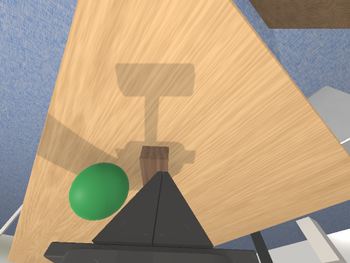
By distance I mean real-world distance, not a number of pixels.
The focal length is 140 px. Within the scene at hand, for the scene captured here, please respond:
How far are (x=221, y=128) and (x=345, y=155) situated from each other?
19.4 centimetres

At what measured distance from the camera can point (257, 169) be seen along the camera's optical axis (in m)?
0.218

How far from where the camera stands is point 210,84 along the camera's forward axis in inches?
5.50

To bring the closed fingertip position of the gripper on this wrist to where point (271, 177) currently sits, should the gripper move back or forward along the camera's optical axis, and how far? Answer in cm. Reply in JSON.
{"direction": "forward", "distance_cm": 11.1}

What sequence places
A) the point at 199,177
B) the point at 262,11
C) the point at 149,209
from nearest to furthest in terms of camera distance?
the point at 149,209, the point at 199,177, the point at 262,11

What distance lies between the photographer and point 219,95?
5.77 inches

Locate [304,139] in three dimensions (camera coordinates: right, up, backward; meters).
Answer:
(0.170, -0.010, -0.183)

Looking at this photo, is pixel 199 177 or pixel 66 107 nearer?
pixel 66 107

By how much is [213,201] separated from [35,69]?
1376mm

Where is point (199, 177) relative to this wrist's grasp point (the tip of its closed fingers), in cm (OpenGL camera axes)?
(5.0, -3.8, -10.9)

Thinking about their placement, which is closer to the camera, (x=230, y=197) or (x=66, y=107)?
(x=66, y=107)

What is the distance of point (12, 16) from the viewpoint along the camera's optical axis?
0.798 meters

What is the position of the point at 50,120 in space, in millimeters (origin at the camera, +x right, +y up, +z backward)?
(-146, 13, -163)

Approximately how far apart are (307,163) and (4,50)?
1578 millimetres

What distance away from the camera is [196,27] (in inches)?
4.42

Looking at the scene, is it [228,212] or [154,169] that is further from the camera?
[228,212]

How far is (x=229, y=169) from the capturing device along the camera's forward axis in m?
0.218

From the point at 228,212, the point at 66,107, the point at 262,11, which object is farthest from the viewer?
the point at 262,11

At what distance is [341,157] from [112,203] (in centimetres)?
32.1

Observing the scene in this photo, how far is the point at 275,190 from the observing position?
25.5 centimetres

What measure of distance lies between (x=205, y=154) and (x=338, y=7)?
0.659 meters

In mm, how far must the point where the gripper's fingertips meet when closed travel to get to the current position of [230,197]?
208

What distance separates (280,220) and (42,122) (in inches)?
66.62

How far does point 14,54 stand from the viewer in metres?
0.911

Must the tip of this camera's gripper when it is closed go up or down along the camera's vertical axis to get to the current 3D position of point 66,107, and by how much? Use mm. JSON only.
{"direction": "up", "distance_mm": 65}

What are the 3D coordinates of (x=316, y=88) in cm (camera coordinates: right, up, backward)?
(107.5, 32.9, -105.6)

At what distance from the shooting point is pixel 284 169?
218 millimetres
